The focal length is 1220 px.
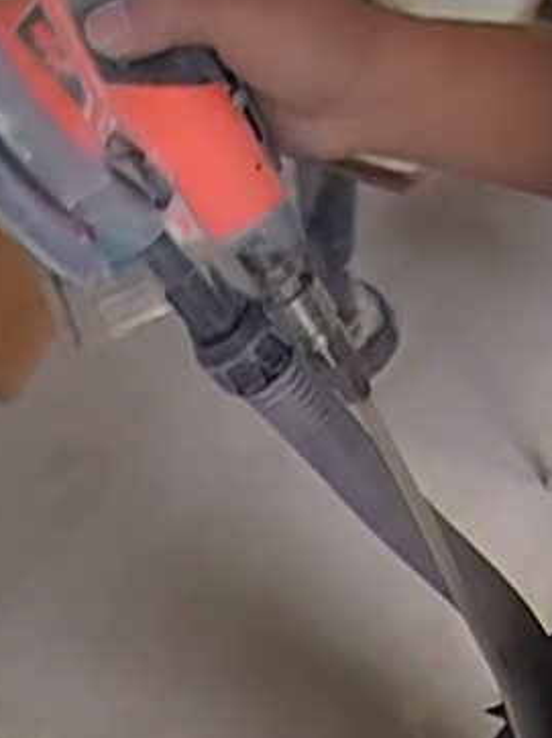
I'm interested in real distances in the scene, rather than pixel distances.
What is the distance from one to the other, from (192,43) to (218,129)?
1.40 inches

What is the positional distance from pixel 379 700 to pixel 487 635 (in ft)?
2.645

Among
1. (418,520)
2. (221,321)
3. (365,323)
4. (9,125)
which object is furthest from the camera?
(365,323)

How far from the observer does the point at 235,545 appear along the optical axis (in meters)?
1.559

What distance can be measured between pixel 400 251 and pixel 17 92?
1.291 meters

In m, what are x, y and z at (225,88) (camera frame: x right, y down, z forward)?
(-0.020, -0.110, 0.485)

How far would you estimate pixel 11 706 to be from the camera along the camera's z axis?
144.4 cm

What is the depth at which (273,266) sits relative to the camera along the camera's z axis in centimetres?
51.1

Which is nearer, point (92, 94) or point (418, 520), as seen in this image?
point (92, 94)

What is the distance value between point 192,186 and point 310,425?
0.440 feet

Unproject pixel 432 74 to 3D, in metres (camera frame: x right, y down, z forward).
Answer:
(0.062, -0.116, 0.488)

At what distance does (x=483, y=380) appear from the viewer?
1668mm

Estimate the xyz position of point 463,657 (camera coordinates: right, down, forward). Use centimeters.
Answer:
(22.1, 34.0, 143.3)

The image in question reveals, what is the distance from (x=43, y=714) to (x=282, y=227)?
3.558ft

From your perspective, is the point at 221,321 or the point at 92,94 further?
the point at 221,321

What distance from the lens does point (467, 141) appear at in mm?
505

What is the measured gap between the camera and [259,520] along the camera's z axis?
157.0 cm

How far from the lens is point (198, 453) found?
1629 mm

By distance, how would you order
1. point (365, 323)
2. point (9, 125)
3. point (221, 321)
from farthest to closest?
point (365, 323) > point (221, 321) > point (9, 125)

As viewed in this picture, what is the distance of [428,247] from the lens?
67.70 inches

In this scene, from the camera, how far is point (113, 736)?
1424 millimetres

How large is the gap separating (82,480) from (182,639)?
0.884 ft

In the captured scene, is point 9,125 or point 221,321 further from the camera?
point 221,321
